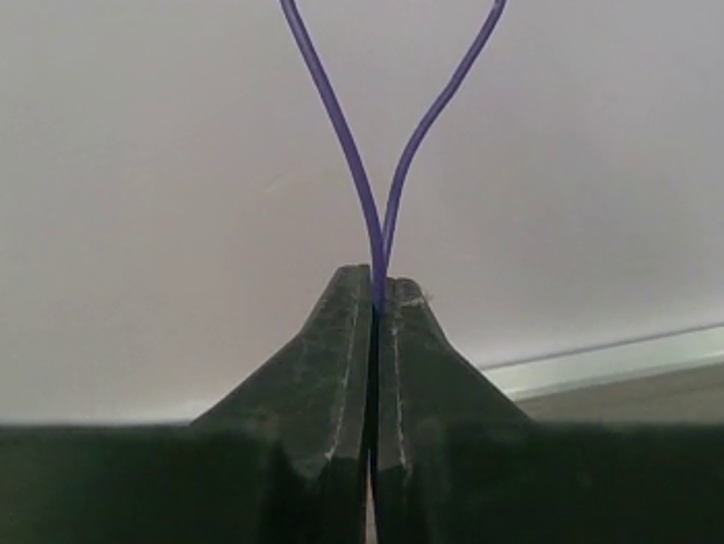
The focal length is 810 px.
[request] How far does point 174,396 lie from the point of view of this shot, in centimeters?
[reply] 61.7
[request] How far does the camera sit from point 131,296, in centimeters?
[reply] 51.6
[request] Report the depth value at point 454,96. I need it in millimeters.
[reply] 393
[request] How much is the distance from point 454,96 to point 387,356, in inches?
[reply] 12.2
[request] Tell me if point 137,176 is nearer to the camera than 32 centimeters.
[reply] No
